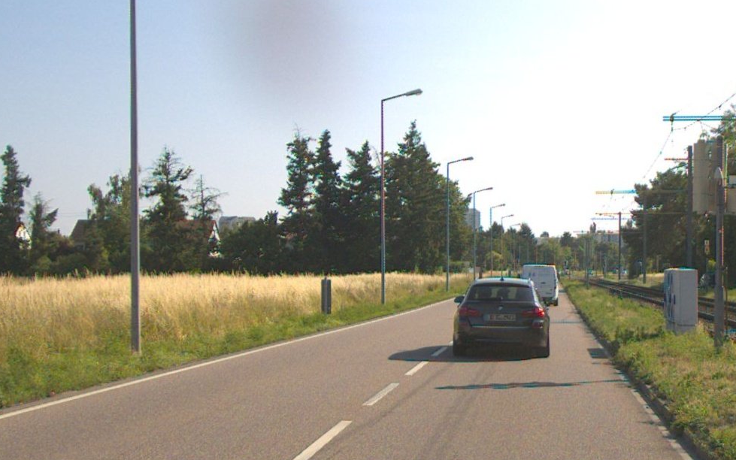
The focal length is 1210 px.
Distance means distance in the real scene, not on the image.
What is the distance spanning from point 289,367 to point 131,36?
5.88 m

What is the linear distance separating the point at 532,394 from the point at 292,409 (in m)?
3.47

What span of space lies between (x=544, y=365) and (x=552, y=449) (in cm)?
1030

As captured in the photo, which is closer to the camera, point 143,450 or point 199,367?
point 143,450

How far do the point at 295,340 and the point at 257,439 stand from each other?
57.6 ft

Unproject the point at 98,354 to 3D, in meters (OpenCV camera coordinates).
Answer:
(-4.44, 1.98, 20.72)

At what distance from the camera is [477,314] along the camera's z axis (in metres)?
21.9

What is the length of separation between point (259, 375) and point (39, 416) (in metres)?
5.76

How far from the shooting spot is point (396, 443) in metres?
11.3

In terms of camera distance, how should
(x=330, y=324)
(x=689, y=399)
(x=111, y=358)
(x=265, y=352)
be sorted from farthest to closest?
(x=330, y=324)
(x=265, y=352)
(x=111, y=358)
(x=689, y=399)

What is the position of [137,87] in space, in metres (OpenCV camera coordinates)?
(-3.83, -2.27, 21.08)

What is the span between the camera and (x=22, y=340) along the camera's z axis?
62.3 feet

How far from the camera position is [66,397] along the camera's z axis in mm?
15564

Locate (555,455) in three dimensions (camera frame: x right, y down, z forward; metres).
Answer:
(1.65, 1.90, 10.56)

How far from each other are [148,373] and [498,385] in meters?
5.42

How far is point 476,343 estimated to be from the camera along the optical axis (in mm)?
21795

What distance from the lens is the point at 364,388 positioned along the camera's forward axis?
56.0 ft

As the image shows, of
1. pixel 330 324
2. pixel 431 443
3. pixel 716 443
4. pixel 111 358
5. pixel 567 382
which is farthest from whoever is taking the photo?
pixel 330 324

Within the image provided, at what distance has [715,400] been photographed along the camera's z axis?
1261 cm

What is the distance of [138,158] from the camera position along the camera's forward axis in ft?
69.0

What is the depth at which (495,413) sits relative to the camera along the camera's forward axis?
13.8 m

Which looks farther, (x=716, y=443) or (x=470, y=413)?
(x=470, y=413)
